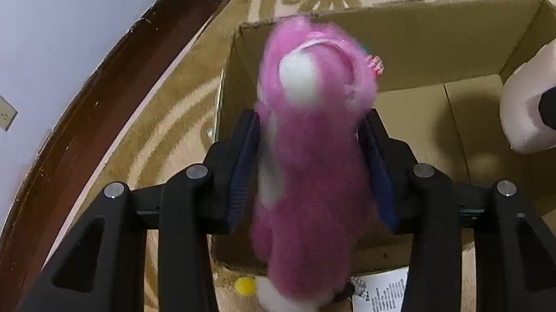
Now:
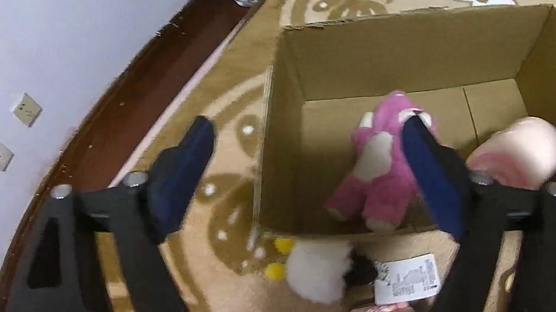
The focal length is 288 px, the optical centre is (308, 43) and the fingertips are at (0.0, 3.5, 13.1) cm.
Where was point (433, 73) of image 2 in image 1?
[411, 70]
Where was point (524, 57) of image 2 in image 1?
[511, 52]
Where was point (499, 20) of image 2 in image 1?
[485, 12]
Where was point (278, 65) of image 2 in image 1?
[232, 67]
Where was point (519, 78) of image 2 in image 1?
[504, 73]
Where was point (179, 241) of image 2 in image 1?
[148, 253]
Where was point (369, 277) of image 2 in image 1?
[346, 293]
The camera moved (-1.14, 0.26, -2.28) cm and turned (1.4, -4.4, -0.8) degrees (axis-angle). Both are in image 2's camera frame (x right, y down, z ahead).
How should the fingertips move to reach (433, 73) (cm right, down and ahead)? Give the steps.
Same point in image 1: (411, 70)
Lens distortion: small
With the camera's turn undone = (411, 70) rotated by (-1.4, 4.4, 0.8) degrees = (437, 80)
Shift in y = 80 - 73 = 7 px, too small to triangulate
Depth by eye ~ 25.1 cm
Right of the camera ~ 11.7 cm
Down from the camera ~ 2.9 cm
From the fingertips = (right, down, depth) - fingertips = (11.7, 2.9, 25.1) - (0.0, 3.5, 13.1) = (11.7, -0.6, 12.0) cm
Between the fingers? no
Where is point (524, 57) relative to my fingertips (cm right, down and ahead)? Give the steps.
Same point in image 1: (511, 52)
Lens distortion: too large to triangulate
Depth by eye ~ 23.1 cm
Right of the camera ~ 22.0 cm
Down from the camera ~ 1.4 cm
From the fingertips = (right, down, depth) - fingertips = (22.0, 1.4, 23.1) - (0.0, 3.5, 13.1) = (22.0, -2.1, 10.0) cm
Between the fingers? no
